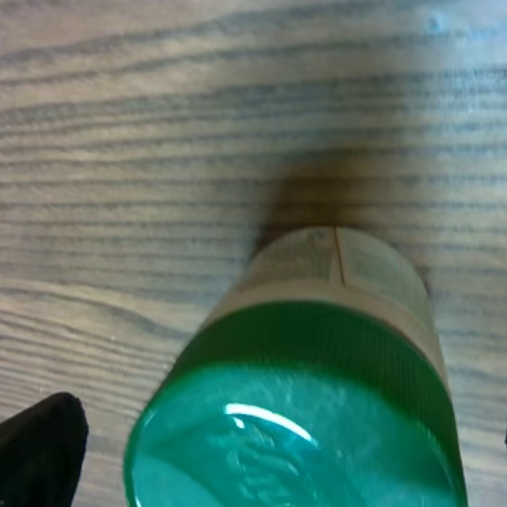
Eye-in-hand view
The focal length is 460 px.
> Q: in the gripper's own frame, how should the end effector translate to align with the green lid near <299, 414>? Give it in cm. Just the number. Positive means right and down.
0.0, -1.6
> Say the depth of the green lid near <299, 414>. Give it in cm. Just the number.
7.4
